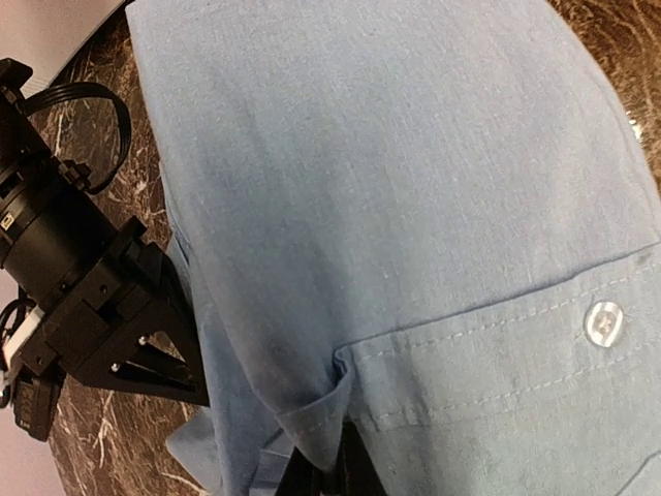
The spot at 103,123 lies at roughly 282 millimeters from the camera.
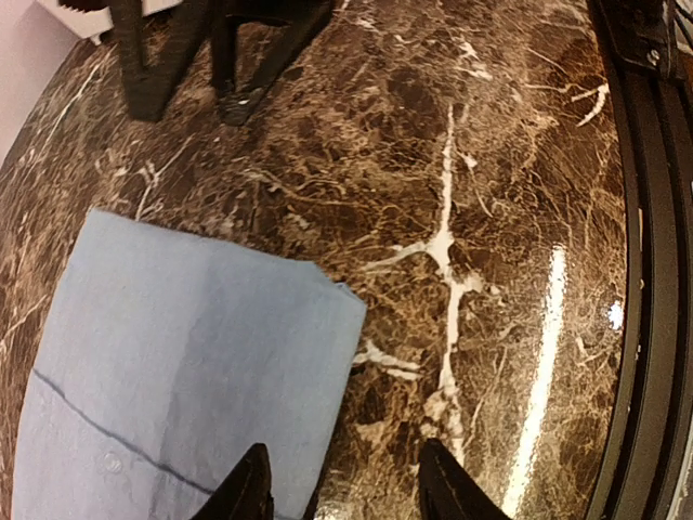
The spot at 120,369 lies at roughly 180 millimeters from the camera.
